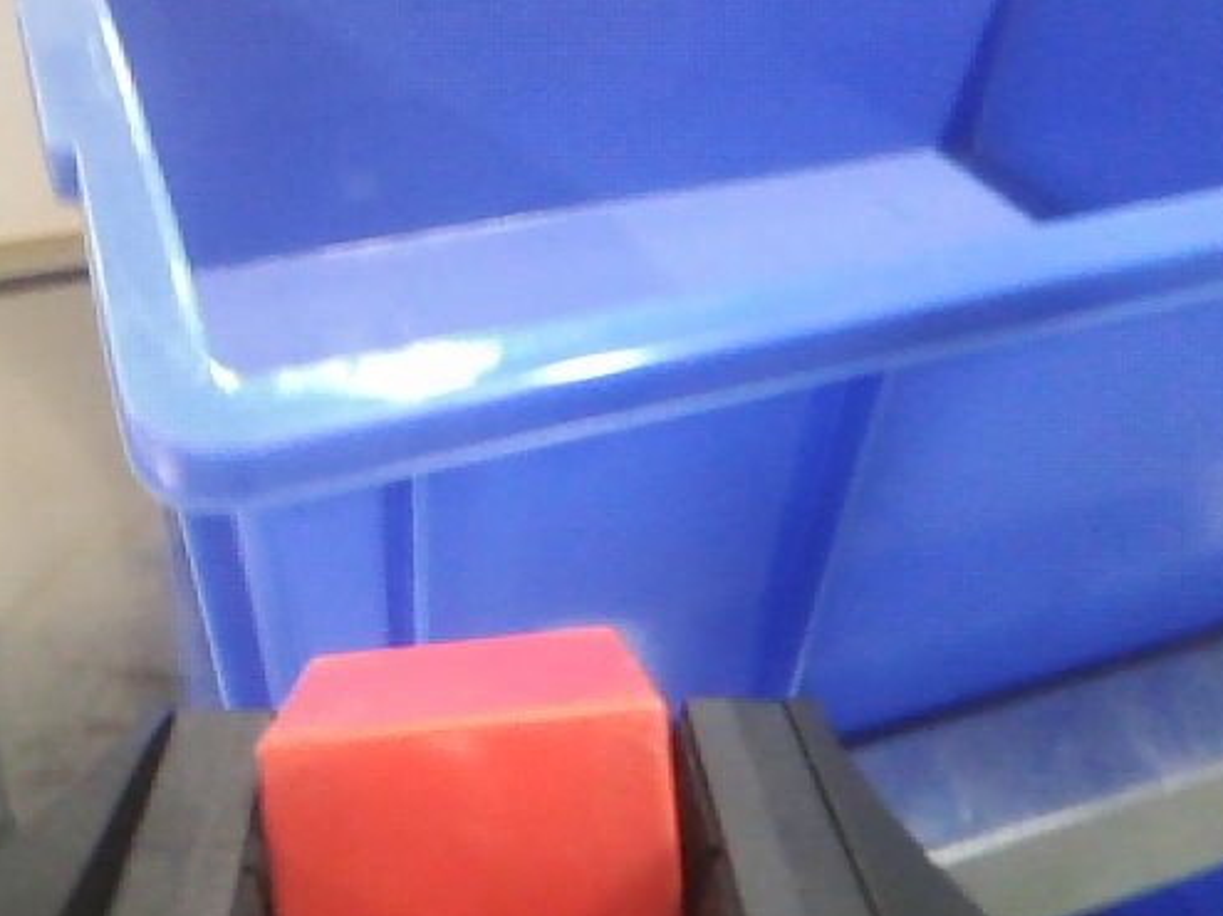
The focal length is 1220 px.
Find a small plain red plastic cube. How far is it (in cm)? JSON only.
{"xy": [471, 823], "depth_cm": 9.9}
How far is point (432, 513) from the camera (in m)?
0.24
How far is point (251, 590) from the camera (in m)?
0.25
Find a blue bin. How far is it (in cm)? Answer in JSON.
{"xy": [800, 310], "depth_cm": 23.1}
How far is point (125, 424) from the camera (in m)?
0.20
